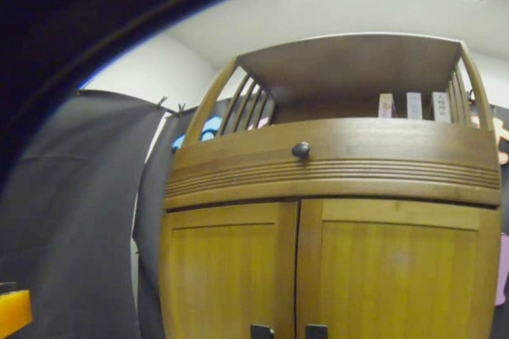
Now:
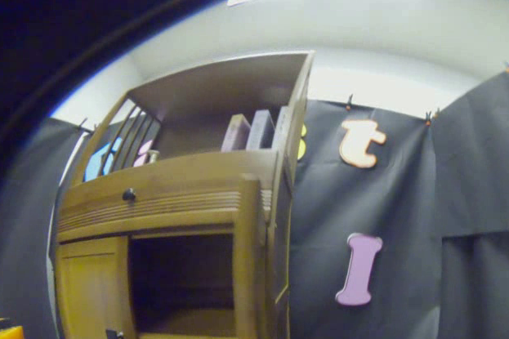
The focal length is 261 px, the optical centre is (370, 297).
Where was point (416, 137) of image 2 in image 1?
out of view
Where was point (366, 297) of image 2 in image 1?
[502, 299]
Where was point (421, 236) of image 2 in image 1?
out of view
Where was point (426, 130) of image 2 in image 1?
out of view
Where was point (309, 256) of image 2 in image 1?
hidden
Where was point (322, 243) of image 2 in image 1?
hidden
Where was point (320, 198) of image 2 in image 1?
hidden
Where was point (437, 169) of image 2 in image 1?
out of view
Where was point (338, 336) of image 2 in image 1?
hidden
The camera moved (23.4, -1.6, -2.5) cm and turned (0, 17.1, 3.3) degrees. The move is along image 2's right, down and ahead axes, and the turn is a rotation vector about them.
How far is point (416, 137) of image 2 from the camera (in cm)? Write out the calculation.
Match in image 1: out of view, so can't triangulate
Estimated depth ≈ 99.9 cm
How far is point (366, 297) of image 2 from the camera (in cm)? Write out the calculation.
Match in image 1: (502, 299)
Lens distortion: too large to triangulate
Estimated depth ≈ 104.9 cm
